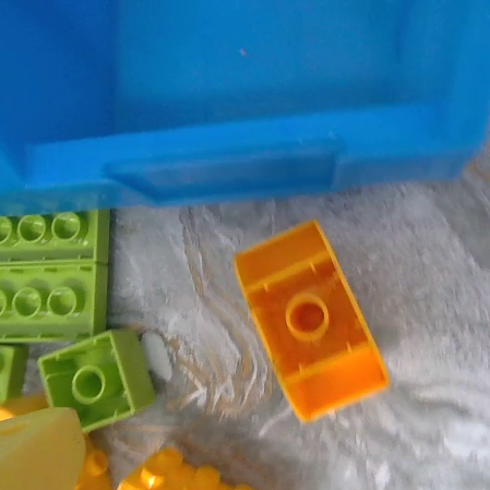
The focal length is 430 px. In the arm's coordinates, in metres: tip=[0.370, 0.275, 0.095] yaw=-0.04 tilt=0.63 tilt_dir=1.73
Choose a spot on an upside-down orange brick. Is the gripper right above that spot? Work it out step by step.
Upside-down orange brick: at (310, 320)
Spot straight below the gripper: (311, 394)
Gap right in the picture ≈ 0.001 m
Gap up in the picture ≈ 0.024 m
Picture right, in the arm's axes = (cos(yaw), sin(yaw)) = (cos(-0.04), sin(-0.04)) = (0.999, -0.040)
Picture up, in the arm's axes = (-sin(yaw), cos(yaw)) = (0.040, 0.999)
Move = gap right * picture right + gap up * picture up = 0.001 * (0.999, -0.040) + 0.024 * (0.040, 0.999) = (0.002, 0.024) m
New position = tip + move = (0.370, 0.275) + (0.002, 0.024) = (0.372, 0.299) m
Distance to move = sqrt(0.002^2 + 0.024^2) = 0.024 m
Lined up (within 0.02 m)? 0.024 >= 0.02, so no
